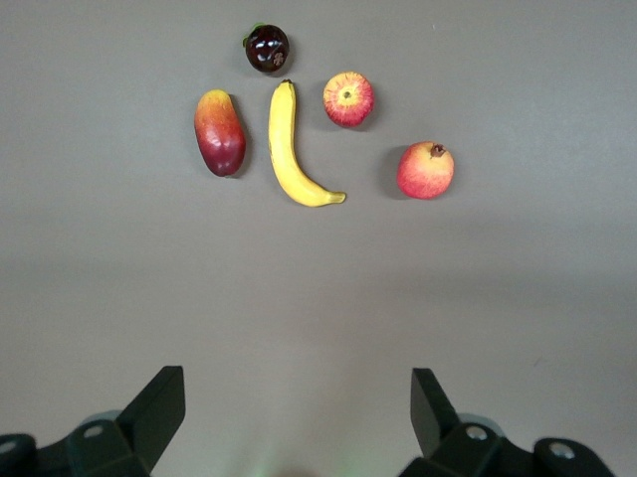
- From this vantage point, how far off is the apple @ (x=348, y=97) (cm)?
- 50.7 centimeters
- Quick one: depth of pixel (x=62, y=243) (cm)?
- 64.1 centimeters
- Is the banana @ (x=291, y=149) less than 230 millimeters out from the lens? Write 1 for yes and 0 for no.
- 0
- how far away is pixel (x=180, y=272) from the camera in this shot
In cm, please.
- 63.8 centimeters
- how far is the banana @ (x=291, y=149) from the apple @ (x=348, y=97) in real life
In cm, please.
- 11.0 centimeters
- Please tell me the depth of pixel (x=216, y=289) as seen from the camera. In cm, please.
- 63.9 centimeters
